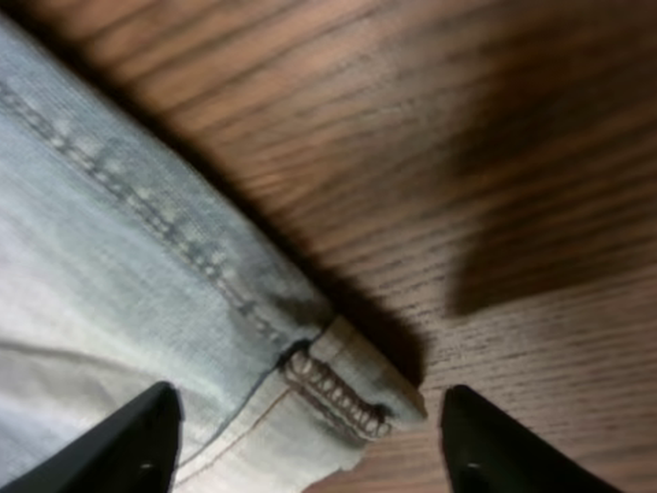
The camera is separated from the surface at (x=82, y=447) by 63 millimetres.
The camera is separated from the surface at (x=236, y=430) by 139 millimetres.
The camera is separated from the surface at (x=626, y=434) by 117 millimetres.
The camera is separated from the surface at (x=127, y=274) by 124 millimetres.
